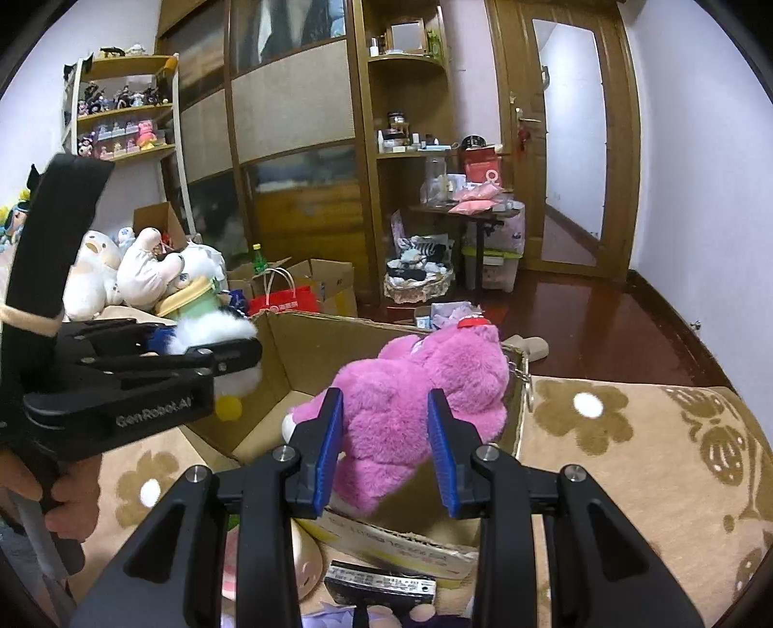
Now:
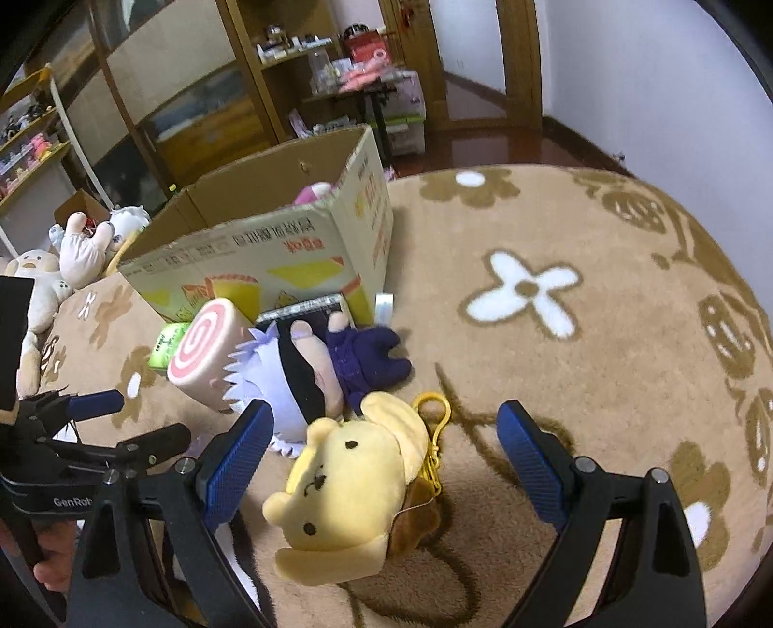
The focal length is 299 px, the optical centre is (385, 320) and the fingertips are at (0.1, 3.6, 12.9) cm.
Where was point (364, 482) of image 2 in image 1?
out of view
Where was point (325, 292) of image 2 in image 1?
[417, 574]
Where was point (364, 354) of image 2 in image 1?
out of view
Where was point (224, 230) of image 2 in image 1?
[327, 515]
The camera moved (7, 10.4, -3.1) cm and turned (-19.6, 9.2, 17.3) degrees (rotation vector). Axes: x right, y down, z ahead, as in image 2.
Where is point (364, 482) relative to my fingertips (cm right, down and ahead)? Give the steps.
Match in image 1: out of view, so can't triangulate
Depth by eye ~ 12.0 cm
Right of the camera ~ -0.9 cm
Down from the camera ~ 7.3 cm
From the fingertips = (right, down, depth) - fingertips = (-0.9, 7.3, 12.0) - (0.1, 3.6, 12.9) = (-1.0, 3.7, -0.9) cm
If I closed now, would that point be between the fingertips? no
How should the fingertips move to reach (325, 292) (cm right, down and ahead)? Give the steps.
Match in image 1: (417, 574)
Lens distortion: too large to triangulate
Depth by eye ~ 19.9 cm
Right of the camera = (x - centre x) * depth / focal length = (325 - 385) * 19.9 / 299 = -4.0 cm
Down from the camera = (y - centre y) * depth / focal length = (292 - 320) * 19.9 / 299 = -1.9 cm
From the fingertips = (right, down, depth) - fingertips = (-4.0, -1.9, 19.9) - (0.1, 3.6, 12.9) = (-4.1, -5.5, 7.0) cm
If I closed now, would that point be between the fingertips? no
